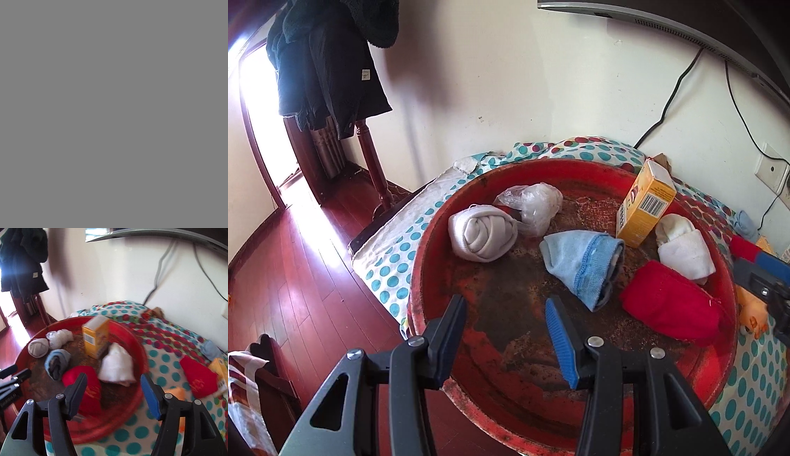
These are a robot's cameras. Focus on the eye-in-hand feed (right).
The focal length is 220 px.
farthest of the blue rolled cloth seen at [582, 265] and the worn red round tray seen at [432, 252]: worn red round tray
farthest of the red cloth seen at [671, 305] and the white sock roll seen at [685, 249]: white sock roll
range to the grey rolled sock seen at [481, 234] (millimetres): 172
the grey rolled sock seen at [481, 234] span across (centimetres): 6
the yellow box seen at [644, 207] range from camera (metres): 0.17
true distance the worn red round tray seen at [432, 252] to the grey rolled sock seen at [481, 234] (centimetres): 4
